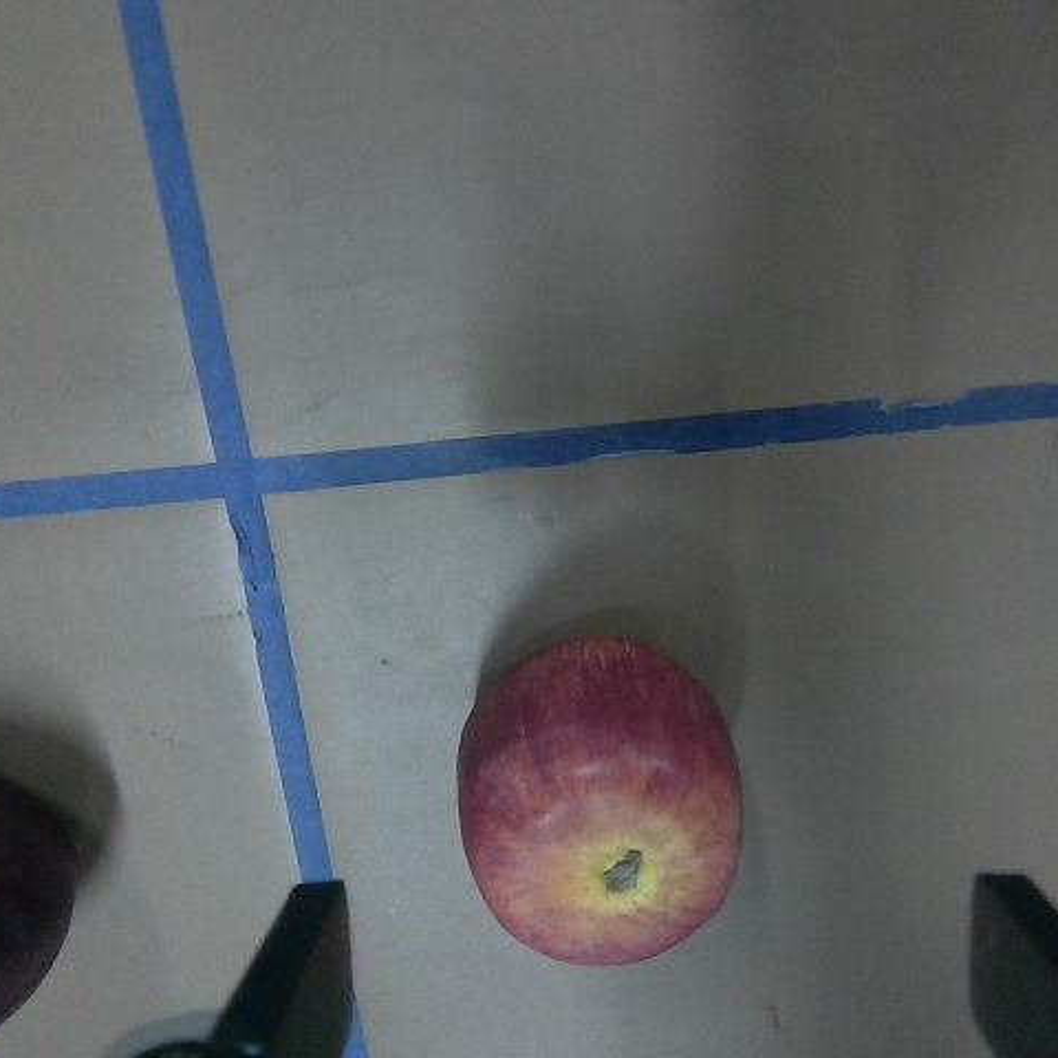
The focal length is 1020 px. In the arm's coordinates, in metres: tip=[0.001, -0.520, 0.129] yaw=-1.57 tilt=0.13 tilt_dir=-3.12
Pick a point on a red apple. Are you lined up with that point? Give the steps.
Red apple: pixel (596, 765)
Spot straight below the gripper: (624, 656)
Offset right in the image ≈ -0.008 m
Offset up in the image ≈ -0.015 m
Image right, in the arm's axes = (cos(yaw), sin(yaw)) = (cos(-1.57), sin(-1.57)) = (0.001, -1.000)
Image up, in the arm's axes = (-sin(yaw), cos(yaw)) = (1.000, 0.001)
Move = offset right × image right + offset up × image up = -0.008 × (0.001, -1.000) + (-0.015) × (1.000, 0.001) = (-0.015, 0.008) m
New position = tip + move = (0.001, -0.520) + (-0.015, 0.008) = (-0.014, -0.512) m
Distance to move = √((-0.015)² + 0.008²) = 0.017 m
Lined up (within 0.02 m)? 0.017 < 0.02, so yes
